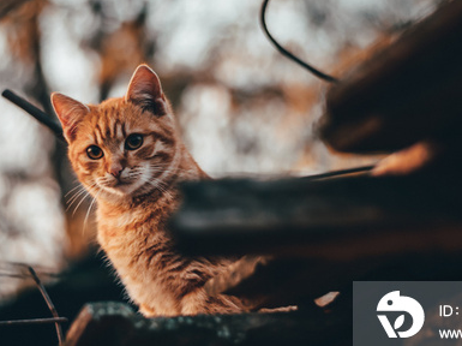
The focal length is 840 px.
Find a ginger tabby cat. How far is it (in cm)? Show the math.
Location: (141, 195)
Edge pixels: (107, 101), (184, 312)
Size in pixels = sqrt((184 - 107)^2 + (312 - 101)^2) = 225 px
True size: about 21.0 cm
Depth = focal length * true size / size in pixels = 840 * 21.0 / 225 = 78.4 cm
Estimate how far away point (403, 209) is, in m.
0.362
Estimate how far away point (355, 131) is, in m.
0.374
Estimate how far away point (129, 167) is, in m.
0.782
